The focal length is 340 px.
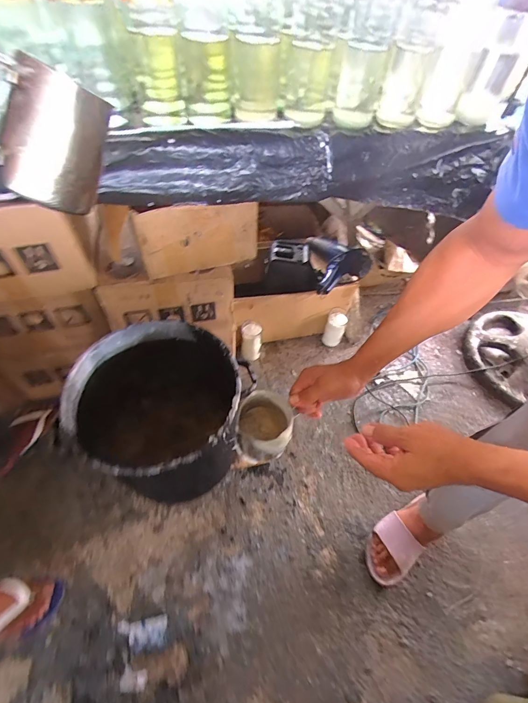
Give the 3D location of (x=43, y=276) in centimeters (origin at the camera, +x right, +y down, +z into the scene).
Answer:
(-44.8, -15.1, 69.7)

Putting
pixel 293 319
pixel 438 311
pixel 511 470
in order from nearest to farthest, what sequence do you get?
1. pixel 511 470
2. pixel 438 311
3. pixel 293 319

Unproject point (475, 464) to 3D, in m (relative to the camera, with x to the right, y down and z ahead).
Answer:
(0.209, 0.113, 0.328)

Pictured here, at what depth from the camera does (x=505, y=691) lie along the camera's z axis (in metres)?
0.637

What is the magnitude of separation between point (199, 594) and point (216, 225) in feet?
2.667

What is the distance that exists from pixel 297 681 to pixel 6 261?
997 millimetres

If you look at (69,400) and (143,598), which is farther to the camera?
(143,598)

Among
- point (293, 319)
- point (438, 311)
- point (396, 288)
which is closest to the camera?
point (438, 311)

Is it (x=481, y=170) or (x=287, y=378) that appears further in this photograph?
(x=287, y=378)

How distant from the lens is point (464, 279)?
0.421m

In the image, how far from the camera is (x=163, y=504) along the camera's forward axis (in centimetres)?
84.3

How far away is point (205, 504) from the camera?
84.4cm

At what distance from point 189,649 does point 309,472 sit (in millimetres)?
461

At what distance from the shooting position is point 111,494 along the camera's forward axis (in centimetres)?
87.3

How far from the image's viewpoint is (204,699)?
632 millimetres

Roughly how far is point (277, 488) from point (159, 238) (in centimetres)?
66.6

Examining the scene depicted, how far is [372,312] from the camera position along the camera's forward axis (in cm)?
128.3

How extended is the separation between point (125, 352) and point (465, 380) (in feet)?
3.441

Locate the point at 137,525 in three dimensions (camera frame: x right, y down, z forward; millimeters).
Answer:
(-305, 421, 801)

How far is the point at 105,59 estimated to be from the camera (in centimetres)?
55.8

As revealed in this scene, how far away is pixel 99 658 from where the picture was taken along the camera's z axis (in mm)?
665

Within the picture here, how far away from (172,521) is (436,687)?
65.0 cm
